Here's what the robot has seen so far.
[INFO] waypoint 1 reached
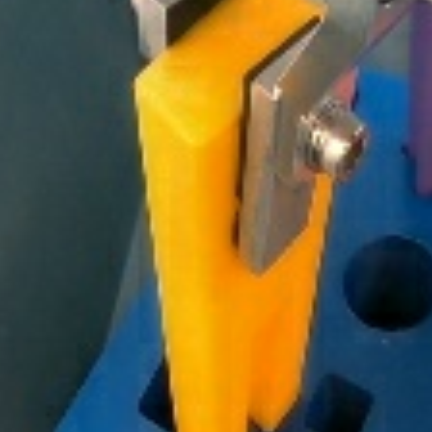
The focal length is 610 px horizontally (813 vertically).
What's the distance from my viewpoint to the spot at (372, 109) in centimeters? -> 34.5 centimeters.
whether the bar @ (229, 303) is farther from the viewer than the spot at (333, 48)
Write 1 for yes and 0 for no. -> 1
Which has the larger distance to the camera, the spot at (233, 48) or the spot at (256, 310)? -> The spot at (256, 310).
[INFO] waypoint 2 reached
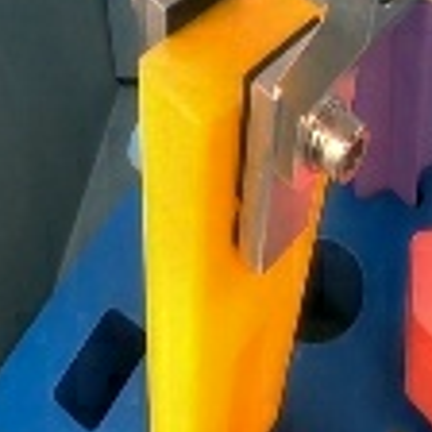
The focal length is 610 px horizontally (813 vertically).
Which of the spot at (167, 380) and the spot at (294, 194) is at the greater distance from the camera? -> The spot at (167, 380).
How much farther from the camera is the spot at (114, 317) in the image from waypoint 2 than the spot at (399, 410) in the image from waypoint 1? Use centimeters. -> 4.9 centimeters.
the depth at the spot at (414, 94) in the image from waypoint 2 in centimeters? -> 24.9 centimeters.
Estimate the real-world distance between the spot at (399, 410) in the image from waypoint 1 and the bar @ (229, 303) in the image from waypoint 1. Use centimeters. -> 11.3 centimeters.
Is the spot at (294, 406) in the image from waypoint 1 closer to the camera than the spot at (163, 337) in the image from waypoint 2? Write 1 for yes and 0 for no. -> 0
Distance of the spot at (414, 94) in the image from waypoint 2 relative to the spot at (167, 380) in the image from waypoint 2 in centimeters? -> 13.8 centimeters.
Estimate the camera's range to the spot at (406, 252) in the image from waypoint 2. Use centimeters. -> 27.0 centimeters.
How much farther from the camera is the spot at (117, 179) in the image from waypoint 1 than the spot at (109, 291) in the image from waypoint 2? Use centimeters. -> 10.9 centimeters.
